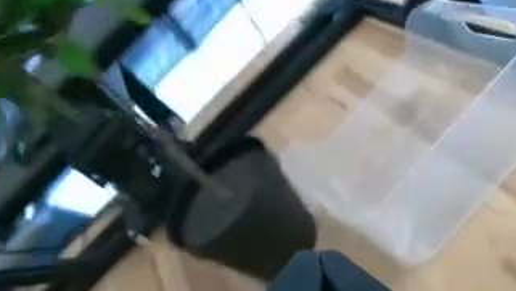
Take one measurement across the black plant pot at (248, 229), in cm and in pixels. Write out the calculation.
Physical size ≈ 9.9 cm
Edges: (193, 253), (286, 182)
Size in the image = √((286 − 193)² + (253 − 182)²) = 117 px
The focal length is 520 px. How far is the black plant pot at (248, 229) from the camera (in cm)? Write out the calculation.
Depth = focal length × physical size / size in the image = 520 × 9.9 / 117 = 44.0 cm
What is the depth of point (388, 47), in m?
0.614
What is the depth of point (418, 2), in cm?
59.1
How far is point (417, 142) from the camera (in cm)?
48.4
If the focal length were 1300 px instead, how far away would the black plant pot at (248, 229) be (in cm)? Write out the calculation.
Depth = focal length × physical size / size in the image = 1300 × 9.9 / 117 = 110.0 cm
